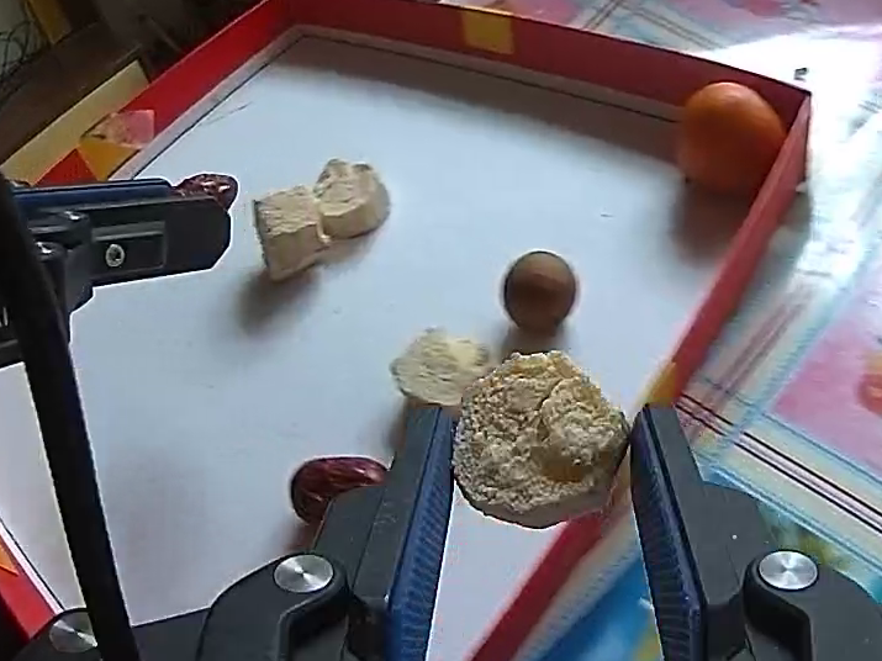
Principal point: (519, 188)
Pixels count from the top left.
Input: What is the position of the pale crumbly chunk expressed in the camera frame? Axes: x right, y down, z forward. Answer in centimetres.
Output: (0.2, 3.4, 11.6)
